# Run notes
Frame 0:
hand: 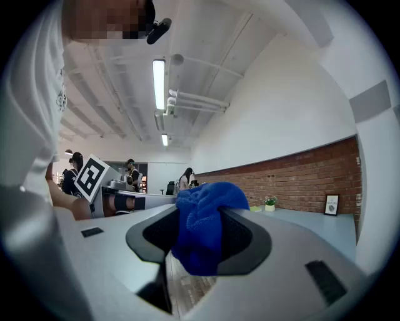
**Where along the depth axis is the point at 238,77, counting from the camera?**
4.9 feet

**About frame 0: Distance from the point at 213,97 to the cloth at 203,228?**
8.6 feet

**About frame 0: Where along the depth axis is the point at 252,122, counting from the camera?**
4.4 feet

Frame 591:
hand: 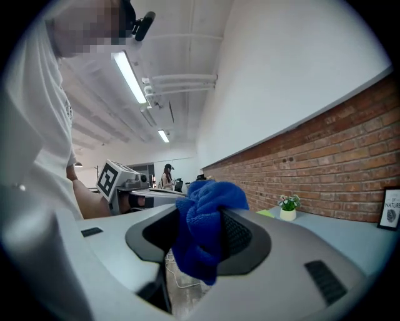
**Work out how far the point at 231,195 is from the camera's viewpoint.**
0.3 feet

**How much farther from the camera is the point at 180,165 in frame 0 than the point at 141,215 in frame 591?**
17.1 feet

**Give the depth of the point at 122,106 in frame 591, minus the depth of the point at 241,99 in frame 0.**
2.2 feet

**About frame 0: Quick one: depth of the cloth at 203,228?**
0.3 feet

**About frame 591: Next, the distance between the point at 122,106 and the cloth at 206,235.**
11.9 feet

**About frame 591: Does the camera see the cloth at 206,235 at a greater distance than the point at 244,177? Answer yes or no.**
No

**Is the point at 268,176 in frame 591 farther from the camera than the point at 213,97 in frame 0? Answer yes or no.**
No

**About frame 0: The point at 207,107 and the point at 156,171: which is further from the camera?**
The point at 156,171

